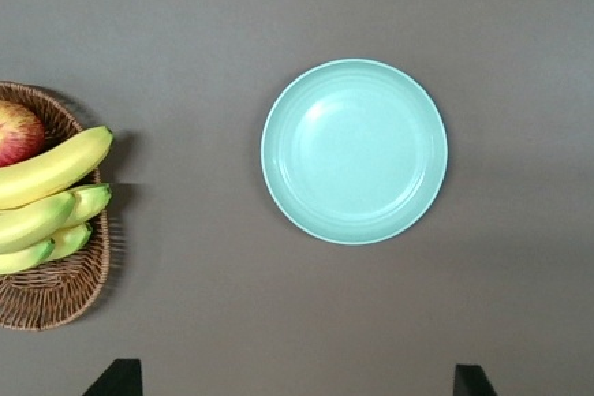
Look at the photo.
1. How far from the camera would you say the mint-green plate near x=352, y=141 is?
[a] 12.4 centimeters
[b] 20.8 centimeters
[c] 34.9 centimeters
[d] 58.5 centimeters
[d] 58.5 centimeters
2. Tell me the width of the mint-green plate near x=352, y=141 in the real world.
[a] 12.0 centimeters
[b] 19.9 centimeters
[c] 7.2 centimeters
[b] 19.9 centimeters
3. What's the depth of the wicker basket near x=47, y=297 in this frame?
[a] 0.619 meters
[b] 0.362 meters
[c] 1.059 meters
[a] 0.619 meters
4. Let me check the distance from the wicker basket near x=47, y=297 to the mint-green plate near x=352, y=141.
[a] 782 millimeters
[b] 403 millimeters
[b] 403 millimeters
